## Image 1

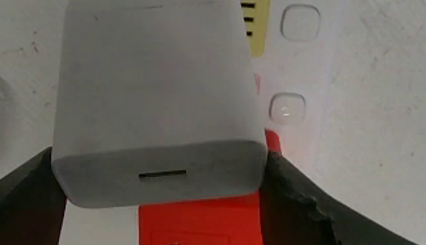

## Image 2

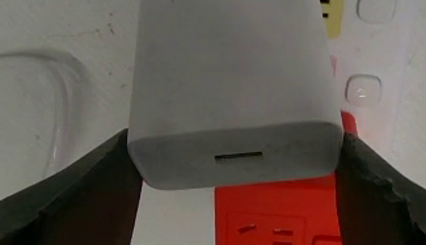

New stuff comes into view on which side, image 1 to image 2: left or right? Left
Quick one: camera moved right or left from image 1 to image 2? Left
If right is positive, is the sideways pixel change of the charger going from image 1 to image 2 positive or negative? Positive
